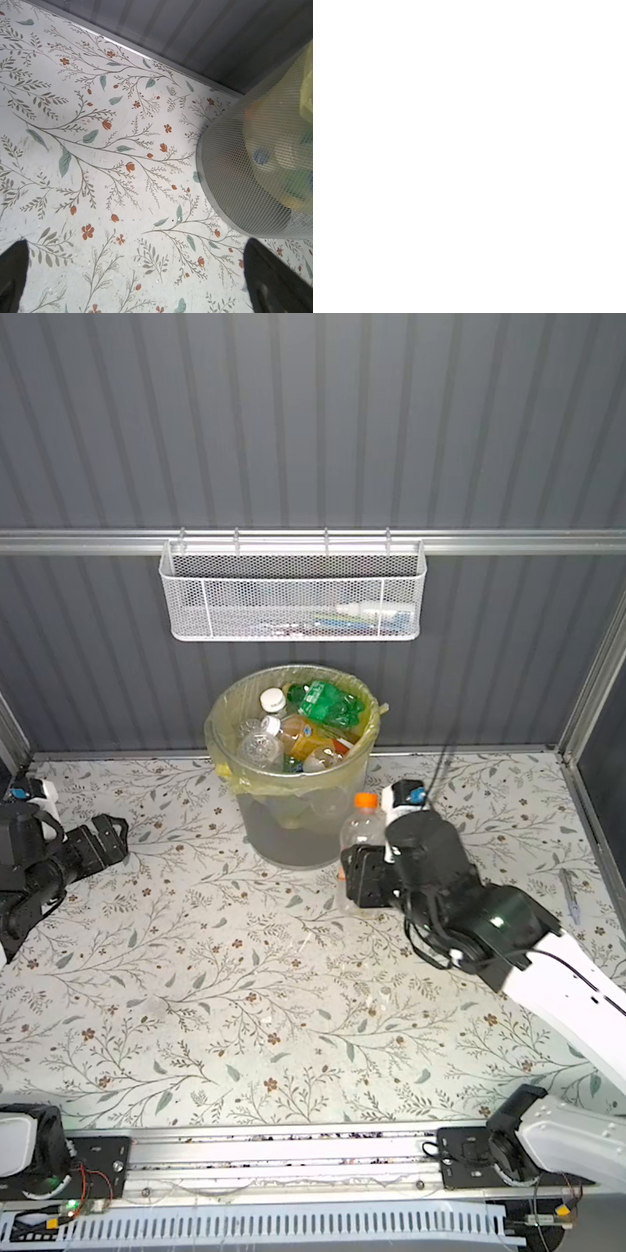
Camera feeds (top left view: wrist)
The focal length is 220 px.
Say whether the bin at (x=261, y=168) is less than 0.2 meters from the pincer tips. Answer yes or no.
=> No
